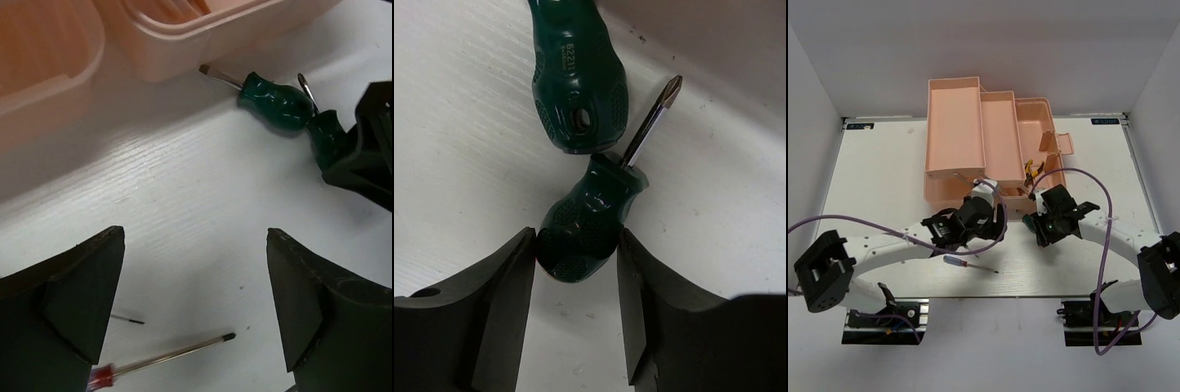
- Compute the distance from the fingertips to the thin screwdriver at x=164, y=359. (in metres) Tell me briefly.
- Looks like 0.146 metres.
